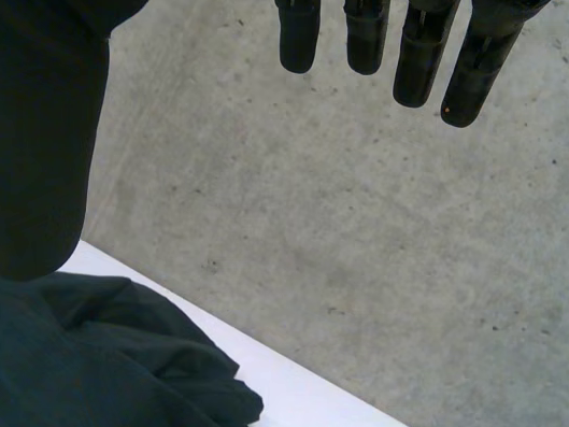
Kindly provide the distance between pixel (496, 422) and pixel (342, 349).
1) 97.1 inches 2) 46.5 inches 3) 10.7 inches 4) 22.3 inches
3
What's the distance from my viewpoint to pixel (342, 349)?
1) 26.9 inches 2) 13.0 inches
1
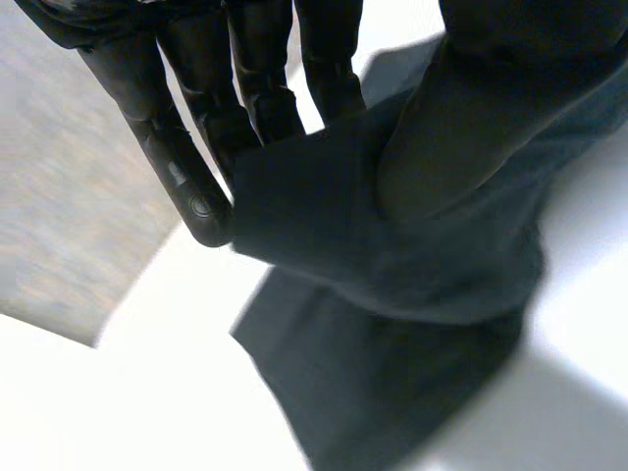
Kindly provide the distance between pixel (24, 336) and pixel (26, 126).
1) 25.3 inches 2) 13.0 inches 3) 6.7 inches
2
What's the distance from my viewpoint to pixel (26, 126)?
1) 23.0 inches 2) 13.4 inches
1
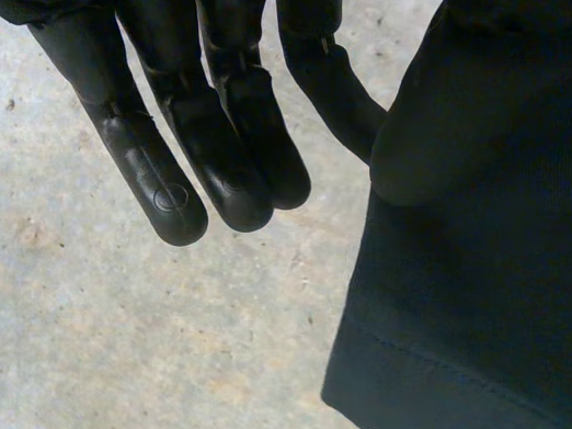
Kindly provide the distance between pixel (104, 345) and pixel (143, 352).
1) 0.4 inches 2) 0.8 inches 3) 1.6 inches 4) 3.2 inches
3
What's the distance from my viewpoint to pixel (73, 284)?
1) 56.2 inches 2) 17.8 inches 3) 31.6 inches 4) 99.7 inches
2
